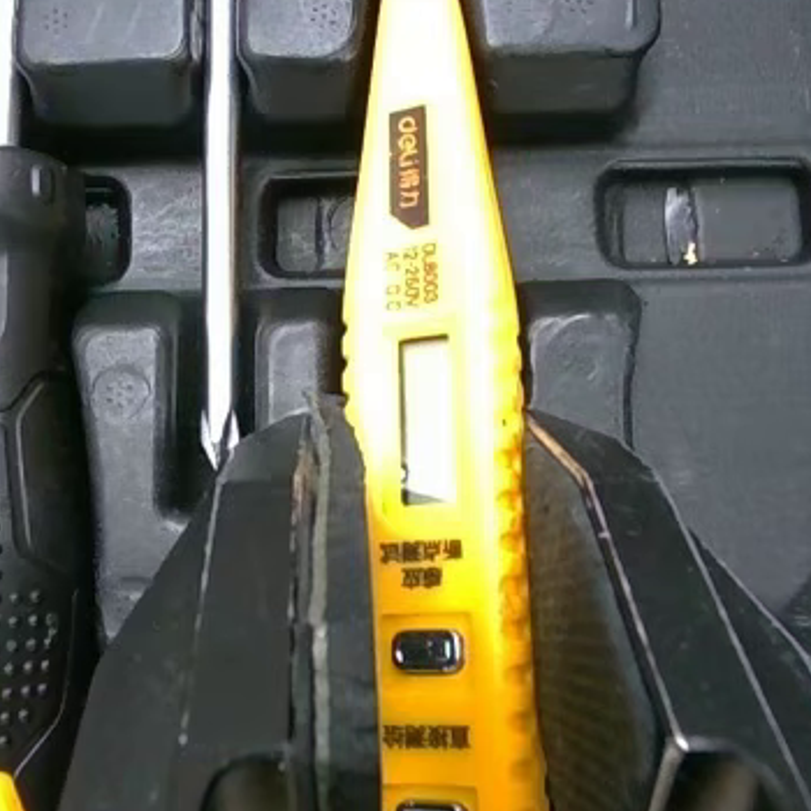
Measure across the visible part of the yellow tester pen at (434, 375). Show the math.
Actual size ~ 1.9 cm
Endpoints: (346, 381), (519, 371)
Size in the image = sqrt((519 - 346)**2 + (381 - 371)**2) = 173 px
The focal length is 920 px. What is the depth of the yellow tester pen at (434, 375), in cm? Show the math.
Distance = focal length * actual size / size in the image = 920 * 1.9 / 173 = 10.1 cm
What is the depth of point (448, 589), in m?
0.092
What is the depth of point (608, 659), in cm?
6.6
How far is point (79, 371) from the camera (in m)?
0.107
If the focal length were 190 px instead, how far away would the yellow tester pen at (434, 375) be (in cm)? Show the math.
Distance = focal length * actual size / size in the image = 190 * 1.9 / 173 = 2.1 cm
